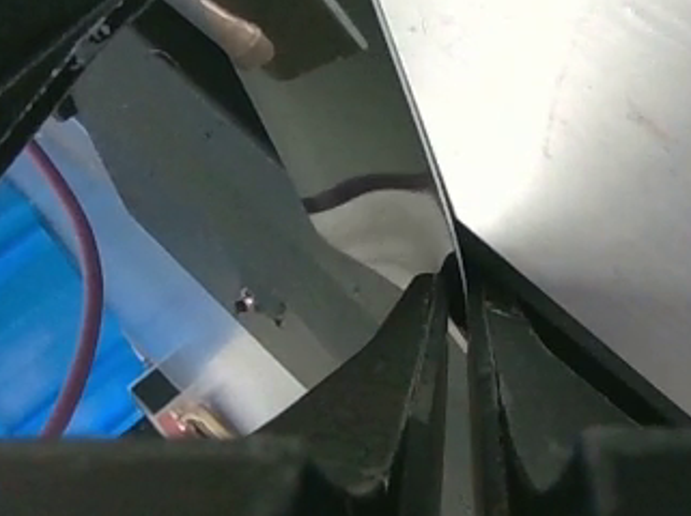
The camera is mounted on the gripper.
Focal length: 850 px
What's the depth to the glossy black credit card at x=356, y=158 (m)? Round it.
Looks like 0.15m.
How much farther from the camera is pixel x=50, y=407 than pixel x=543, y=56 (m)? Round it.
0.55m, approximately.
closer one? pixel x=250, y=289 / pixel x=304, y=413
Pixel x=304, y=413, it seems.
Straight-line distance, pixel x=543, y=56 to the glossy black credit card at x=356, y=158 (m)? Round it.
0.06m or so.
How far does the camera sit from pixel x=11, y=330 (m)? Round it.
Around 0.61m.
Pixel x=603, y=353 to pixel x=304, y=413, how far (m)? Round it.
0.06m
